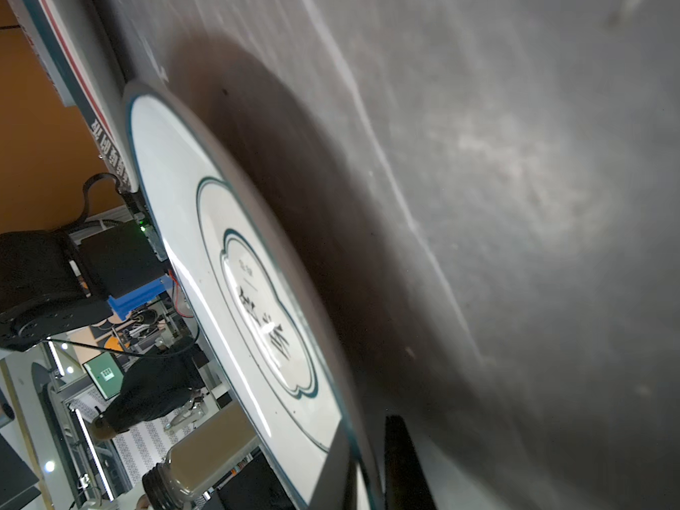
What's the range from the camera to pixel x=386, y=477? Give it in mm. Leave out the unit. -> 74
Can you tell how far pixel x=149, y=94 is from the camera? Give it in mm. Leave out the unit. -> 106
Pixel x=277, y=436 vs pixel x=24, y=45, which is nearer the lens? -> pixel x=277, y=436
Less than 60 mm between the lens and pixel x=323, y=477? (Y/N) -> N.
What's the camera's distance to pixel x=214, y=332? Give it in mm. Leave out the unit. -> 216
